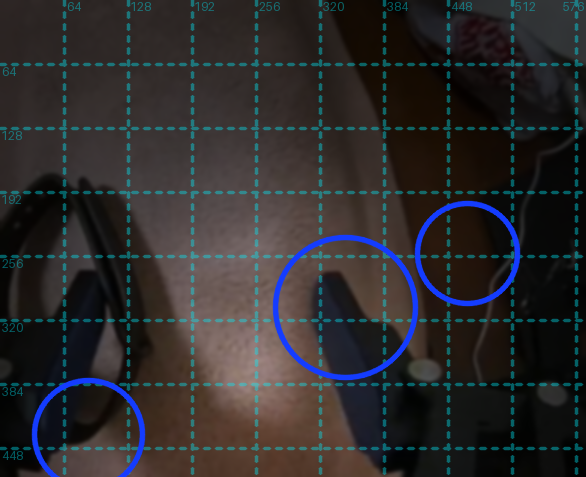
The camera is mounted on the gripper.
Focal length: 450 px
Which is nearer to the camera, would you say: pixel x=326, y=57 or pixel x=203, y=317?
pixel x=203, y=317
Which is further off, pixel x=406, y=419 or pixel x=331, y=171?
pixel x=331, y=171
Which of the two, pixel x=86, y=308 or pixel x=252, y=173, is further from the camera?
pixel x=252, y=173
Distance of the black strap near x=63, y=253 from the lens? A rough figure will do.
around 13 cm
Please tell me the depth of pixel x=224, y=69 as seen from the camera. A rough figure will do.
around 13 cm
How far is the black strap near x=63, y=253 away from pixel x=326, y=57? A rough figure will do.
around 12 cm
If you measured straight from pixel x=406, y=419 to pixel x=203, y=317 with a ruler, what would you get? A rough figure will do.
around 7 cm
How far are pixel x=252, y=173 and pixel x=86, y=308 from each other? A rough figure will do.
around 6 cm
